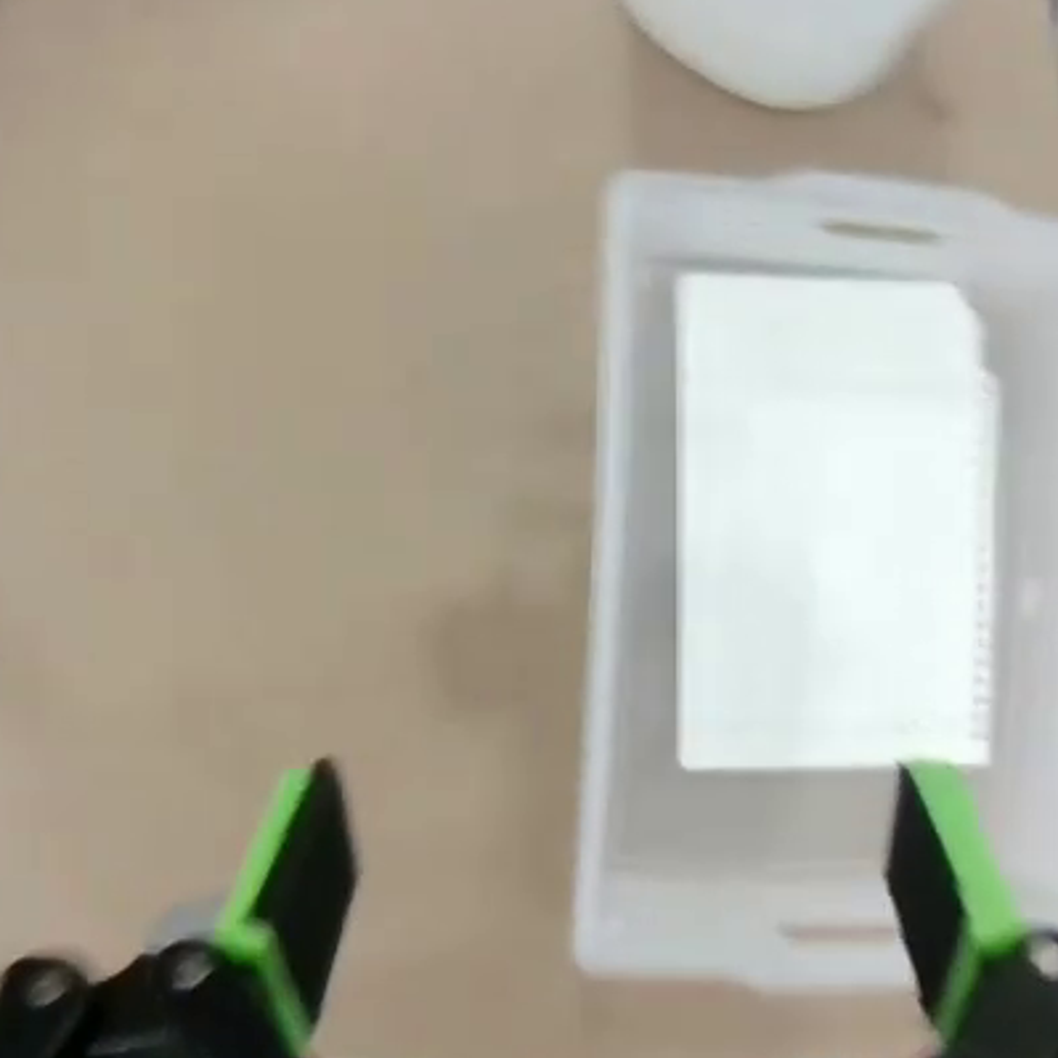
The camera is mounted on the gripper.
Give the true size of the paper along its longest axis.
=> 21.1 cm.
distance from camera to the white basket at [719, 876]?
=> 40.1 cm.
